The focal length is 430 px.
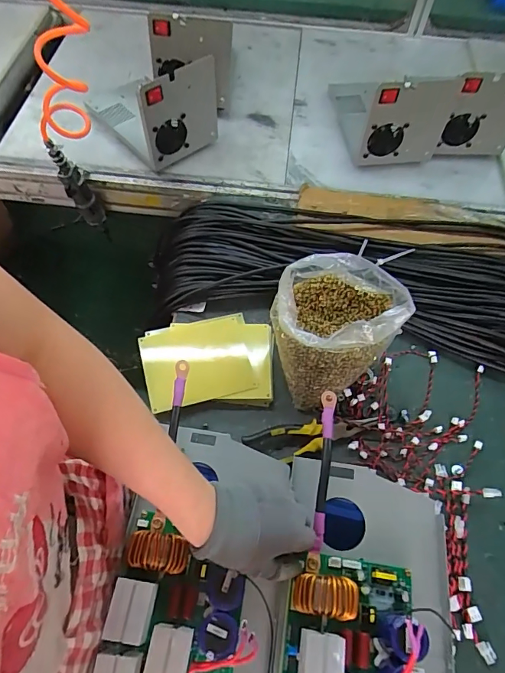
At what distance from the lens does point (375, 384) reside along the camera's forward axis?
648mm

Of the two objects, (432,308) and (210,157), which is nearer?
(432,308)

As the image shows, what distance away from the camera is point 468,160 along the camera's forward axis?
89.9 cm

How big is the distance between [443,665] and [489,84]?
88.7 cm

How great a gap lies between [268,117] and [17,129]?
1.726ft

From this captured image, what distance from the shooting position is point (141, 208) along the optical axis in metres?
0.888

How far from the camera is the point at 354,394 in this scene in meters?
0.633

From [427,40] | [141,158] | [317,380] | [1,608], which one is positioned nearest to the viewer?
[1,608]

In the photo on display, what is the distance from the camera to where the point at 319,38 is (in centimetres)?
112.8

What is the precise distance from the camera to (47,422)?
238 mm

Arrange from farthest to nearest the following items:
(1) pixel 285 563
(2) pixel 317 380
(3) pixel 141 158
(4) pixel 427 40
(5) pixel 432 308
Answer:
(4) pixel 427 40, (3) pixel 141 158, (5) pixel 432 308, (2) pixel 317 380, (1) pixel 285 563

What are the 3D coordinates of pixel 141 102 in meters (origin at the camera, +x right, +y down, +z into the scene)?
(-0.184, -0.387, 0.718)

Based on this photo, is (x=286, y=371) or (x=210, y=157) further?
(x=210, y=157)

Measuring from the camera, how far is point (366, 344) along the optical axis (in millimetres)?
556

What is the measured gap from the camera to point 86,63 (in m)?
1.021

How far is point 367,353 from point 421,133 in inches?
20.67

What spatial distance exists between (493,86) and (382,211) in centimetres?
29.2

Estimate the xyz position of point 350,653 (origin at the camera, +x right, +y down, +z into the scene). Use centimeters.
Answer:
(9.1, 29.3, 40.1)

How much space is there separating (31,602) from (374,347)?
0.457 meters

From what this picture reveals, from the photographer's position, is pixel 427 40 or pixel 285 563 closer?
pixel 285 563

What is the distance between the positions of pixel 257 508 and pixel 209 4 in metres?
1.366

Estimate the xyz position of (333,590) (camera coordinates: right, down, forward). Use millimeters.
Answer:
(73, 229, 393)

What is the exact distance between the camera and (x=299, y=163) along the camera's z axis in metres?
0.898
